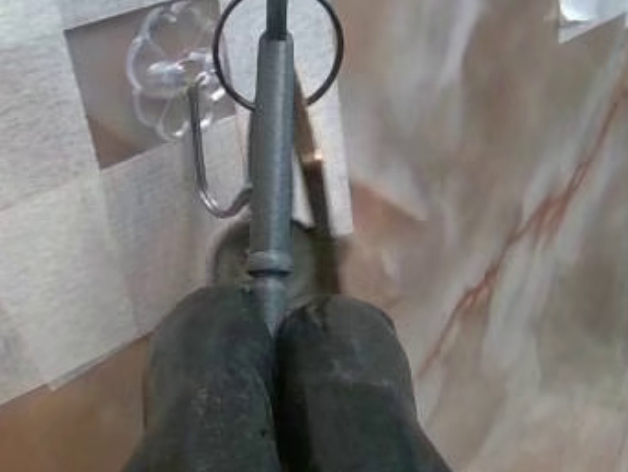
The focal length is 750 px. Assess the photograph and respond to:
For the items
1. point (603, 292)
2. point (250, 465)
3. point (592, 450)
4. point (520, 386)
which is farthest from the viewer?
point (592, 450)

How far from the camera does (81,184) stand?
0.124m

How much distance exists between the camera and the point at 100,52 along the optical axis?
0.122 m

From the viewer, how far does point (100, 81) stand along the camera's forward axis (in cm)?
12.3

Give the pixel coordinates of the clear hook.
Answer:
(195, 118)

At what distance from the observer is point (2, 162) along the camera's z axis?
11.2 cm

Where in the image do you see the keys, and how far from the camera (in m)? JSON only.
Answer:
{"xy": [265, 142], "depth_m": 0.123}

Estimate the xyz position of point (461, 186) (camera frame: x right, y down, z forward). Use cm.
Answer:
(4.3, -1.4, 23.1)

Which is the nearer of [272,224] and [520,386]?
[272,224]

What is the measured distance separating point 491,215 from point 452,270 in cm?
2.6

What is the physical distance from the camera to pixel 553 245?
30.2 centimetres

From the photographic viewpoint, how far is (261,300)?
111 mm

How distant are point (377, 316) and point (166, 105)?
0.197ft

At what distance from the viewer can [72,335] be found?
0.417ft

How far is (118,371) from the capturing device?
0.450 feet

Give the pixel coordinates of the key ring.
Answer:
[283, 46]

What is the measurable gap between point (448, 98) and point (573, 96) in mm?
88

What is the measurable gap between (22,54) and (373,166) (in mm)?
99

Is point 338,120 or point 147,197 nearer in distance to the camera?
point 147,197

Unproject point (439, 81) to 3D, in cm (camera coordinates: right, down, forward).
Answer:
(3.2, -4.0, 20.7)
